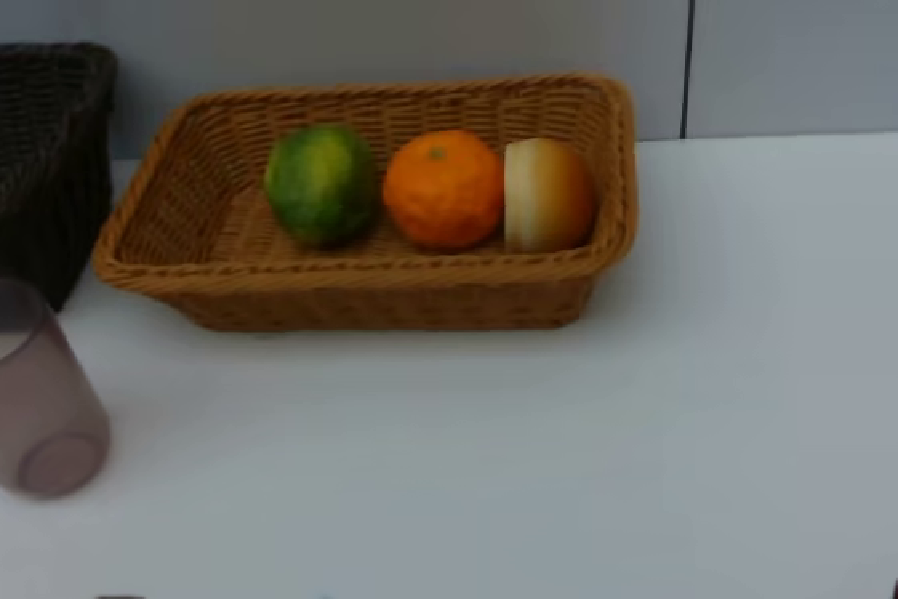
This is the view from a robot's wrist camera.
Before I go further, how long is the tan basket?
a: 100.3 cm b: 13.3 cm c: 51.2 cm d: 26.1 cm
d
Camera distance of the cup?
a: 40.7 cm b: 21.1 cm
a
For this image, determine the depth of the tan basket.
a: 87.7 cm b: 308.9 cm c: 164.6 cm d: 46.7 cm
d
